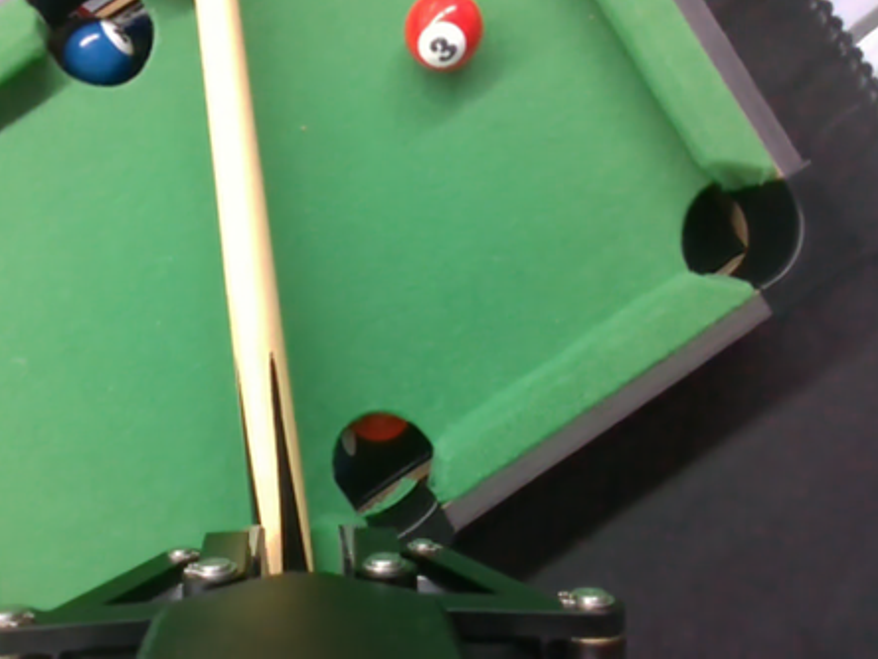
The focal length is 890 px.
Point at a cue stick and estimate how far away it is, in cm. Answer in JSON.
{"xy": [242, 244], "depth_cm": 27.5}
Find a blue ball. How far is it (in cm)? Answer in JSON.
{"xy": [97, 50], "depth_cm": 29.9}
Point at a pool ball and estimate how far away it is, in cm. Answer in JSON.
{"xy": [443, 30], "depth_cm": 28.1}
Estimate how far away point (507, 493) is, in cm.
29.1
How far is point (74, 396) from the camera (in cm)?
29.6
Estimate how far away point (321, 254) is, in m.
0.302
